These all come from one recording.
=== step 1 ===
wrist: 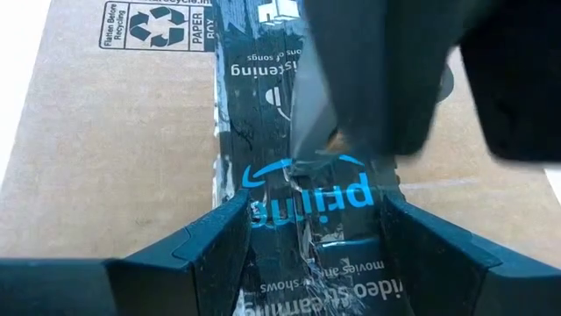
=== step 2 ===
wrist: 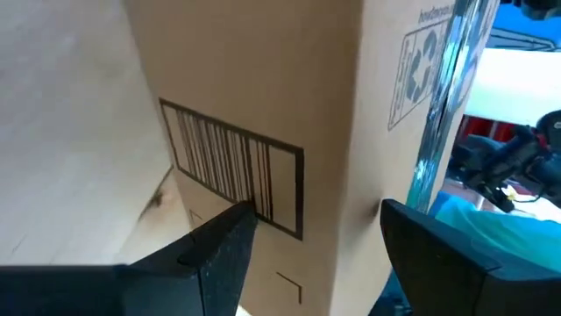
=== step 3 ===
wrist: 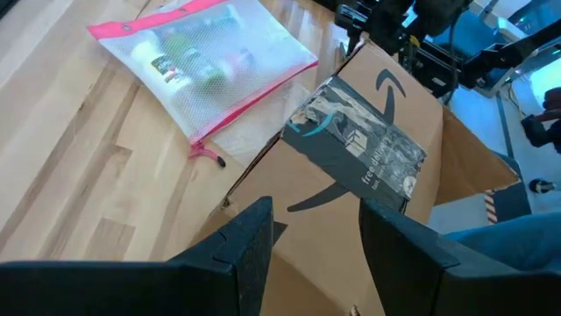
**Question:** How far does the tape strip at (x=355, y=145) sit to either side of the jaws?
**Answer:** right by 42 mm

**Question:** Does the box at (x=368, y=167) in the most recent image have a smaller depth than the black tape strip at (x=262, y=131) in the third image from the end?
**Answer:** nope

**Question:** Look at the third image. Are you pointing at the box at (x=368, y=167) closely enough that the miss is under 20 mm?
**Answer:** nope

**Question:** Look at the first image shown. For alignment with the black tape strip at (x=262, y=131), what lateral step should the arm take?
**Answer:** left by 19 mm

